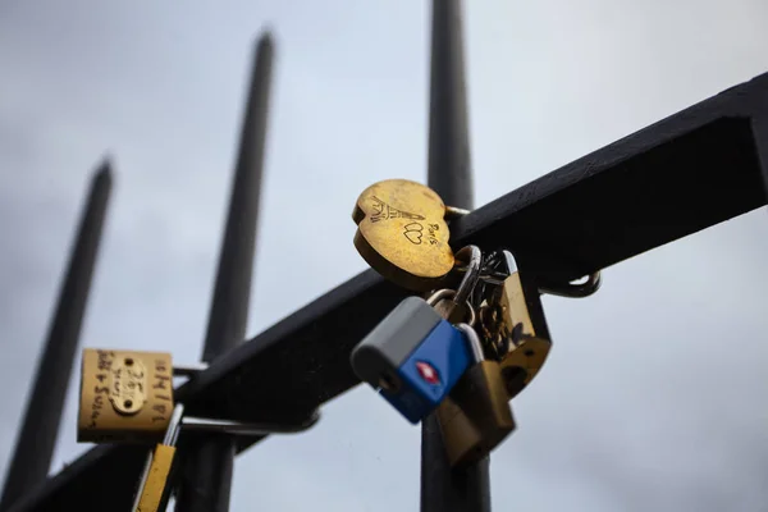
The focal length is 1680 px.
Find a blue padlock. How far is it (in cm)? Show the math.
Pixel: (412, 359)
Edges: (392, 405), (434, 310)
Size in the image = √((434 − 392)² + (405 − 310)²) = 104 px
Physical size ≈ 4.1 cm
Depth = focal length × physical size ÷ size in the image = 1680 × 4.1 ÷ 104 = 66.2 cm
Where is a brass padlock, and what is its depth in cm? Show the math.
Pixel: (516, 327)
Edges: (508, 251), (522, 388)
Size in the image = √((522 − 508)² + (388 − 251)²) = 138 px
Physical size ≈ 5.8 cm
Depth = focal length × physical size ÷ size in the image = 1680 × 5.8 ÷ 138 = 70.6 cm
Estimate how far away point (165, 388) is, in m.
0.93
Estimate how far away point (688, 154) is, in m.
0.73
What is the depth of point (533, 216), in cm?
76.5
